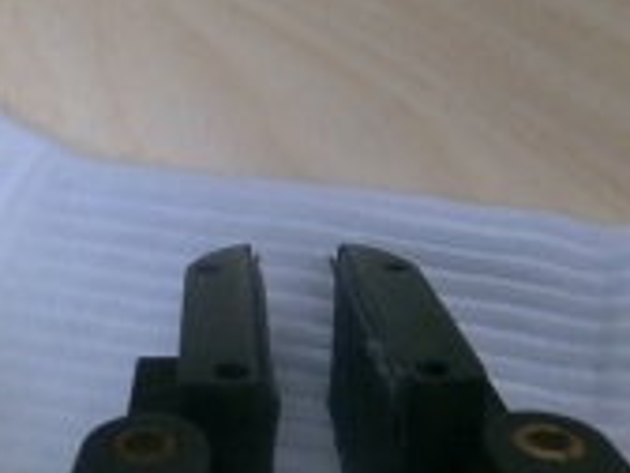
Seen from the camera, the spot at (403, 46) lies at a depth of 13.1 cm.
The range from the camera to the spot at (170, 99) is 12.9 cm.
In the comparison between the spot at (245, 103) and the spot at (403, 369), the closer to the camera is the spot at (403, 369).
